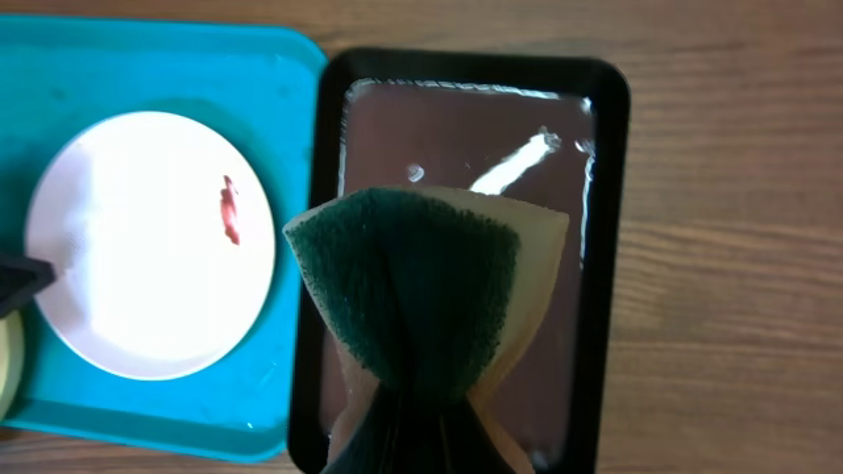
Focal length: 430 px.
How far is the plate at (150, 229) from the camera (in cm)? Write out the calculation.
Physical size ≈ 19.1 cm
Opposite edges: (126, 115), (176, 376)
Apparent size = √((176 − 126)² + (376 − 115)²) = 266 px
Distance from the camera = focal length × physical size / apparent size = 430 × 19.1 / 266 = 30.9 cm
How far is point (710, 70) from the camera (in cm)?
27.7
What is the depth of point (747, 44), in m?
0.275
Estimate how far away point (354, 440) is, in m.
0.063
